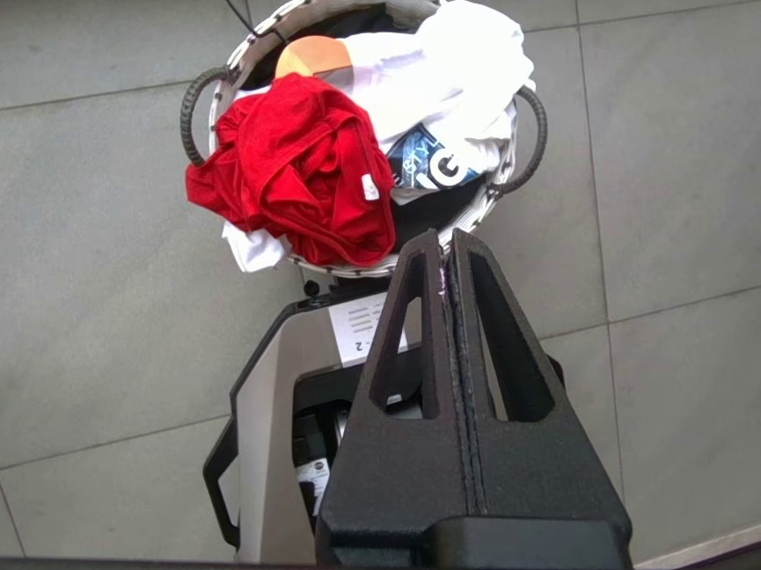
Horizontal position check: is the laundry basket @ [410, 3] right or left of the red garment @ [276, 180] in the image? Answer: right
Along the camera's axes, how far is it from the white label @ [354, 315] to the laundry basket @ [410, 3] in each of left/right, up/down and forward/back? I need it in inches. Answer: right: 3.1, up: 15.6 and back: 6.1
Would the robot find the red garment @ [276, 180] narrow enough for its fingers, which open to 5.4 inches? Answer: no
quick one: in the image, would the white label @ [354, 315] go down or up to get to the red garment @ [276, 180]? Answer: up
